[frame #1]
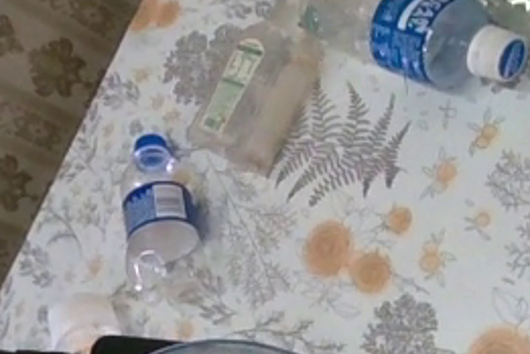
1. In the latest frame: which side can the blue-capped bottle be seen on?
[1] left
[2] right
1
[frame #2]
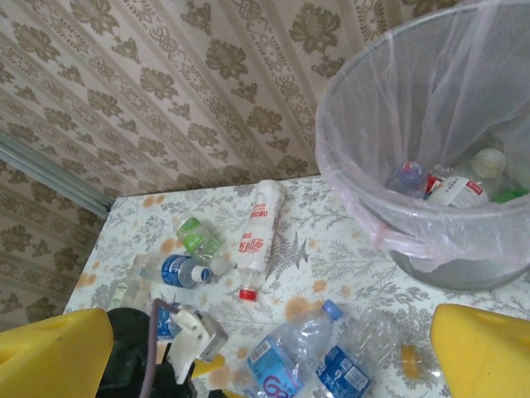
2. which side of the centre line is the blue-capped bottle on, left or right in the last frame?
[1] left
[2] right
1
